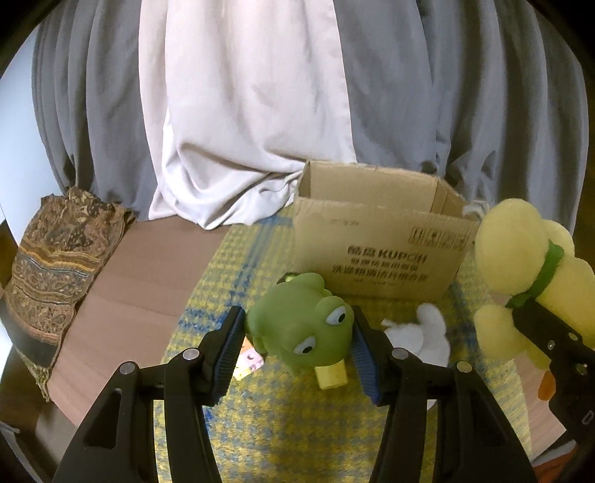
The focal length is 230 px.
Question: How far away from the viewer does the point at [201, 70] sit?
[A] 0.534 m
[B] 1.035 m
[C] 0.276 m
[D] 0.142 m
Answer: C

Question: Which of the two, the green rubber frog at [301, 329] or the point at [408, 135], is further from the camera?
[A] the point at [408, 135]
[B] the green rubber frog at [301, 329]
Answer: A

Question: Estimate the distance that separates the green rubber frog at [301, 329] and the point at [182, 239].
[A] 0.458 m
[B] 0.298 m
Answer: A

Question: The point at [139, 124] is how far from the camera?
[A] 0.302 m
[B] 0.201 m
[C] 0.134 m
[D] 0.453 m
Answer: D

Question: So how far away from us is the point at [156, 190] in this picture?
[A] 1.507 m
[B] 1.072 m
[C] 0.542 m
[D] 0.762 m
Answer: C

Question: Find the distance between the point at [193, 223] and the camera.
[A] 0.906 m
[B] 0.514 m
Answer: B

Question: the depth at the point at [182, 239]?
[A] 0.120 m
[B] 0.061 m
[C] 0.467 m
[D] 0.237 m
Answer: C

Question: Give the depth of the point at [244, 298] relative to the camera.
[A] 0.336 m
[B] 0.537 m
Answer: A

